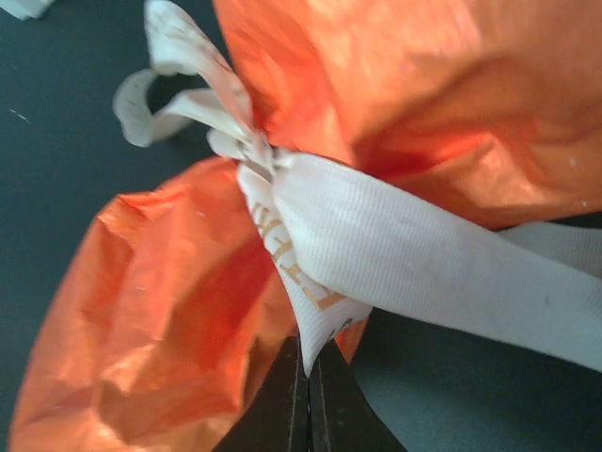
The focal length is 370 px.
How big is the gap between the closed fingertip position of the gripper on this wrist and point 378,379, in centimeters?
6.0

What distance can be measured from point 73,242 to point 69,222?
15 mm

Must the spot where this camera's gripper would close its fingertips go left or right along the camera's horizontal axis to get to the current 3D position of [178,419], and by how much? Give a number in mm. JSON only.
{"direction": "left", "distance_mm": 39}

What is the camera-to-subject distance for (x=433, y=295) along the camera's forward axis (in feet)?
0.359

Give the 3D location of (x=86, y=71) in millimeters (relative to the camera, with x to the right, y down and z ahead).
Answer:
(-153, -113, 263)

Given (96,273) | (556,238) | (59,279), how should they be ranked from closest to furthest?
(556,238) → (96,273) → (59,279)

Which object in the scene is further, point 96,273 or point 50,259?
point 50,259

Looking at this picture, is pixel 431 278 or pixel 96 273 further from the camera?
pixel 96 273

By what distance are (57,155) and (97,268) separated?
15.9 centimetres

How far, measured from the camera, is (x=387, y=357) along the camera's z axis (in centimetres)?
14.2

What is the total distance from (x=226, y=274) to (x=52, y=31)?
11.58 inches

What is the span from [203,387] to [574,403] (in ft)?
0.387

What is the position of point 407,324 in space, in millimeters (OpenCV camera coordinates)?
(42, 37, 141)

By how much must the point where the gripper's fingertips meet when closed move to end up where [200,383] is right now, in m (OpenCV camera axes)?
(-0.034, 0.017, 0.023)

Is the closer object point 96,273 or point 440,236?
point 440,236

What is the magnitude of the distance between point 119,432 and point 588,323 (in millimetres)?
144

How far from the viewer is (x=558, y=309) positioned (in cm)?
11.1

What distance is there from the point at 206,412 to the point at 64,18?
0.324 meters

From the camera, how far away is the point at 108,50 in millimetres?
256

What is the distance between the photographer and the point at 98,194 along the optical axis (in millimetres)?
232

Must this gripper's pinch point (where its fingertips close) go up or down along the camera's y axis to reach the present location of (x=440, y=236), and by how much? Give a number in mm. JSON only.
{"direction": "up", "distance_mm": 31}

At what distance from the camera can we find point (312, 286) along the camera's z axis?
0.099m

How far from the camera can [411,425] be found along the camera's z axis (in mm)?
134

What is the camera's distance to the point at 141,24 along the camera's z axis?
246mm

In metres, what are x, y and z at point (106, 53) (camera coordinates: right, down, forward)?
(-0.134, -0.122, 0.256)

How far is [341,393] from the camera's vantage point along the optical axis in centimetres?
6.3

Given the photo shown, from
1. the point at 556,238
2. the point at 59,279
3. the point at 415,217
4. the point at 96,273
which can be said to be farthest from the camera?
the point at 59,279
